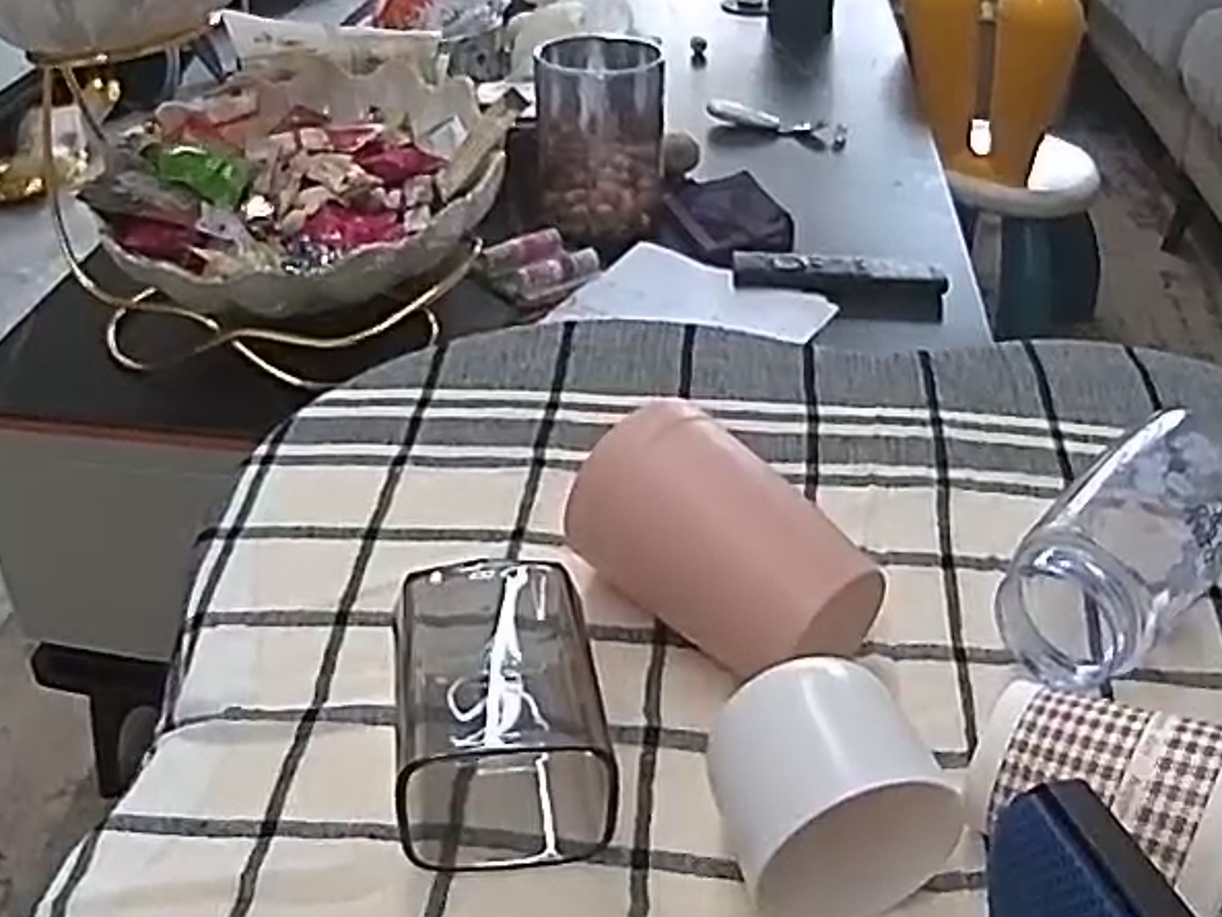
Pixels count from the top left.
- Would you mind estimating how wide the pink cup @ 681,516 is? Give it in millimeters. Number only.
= 67
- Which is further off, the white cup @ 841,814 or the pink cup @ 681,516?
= pink cup
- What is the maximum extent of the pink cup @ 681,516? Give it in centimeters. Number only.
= 11.6
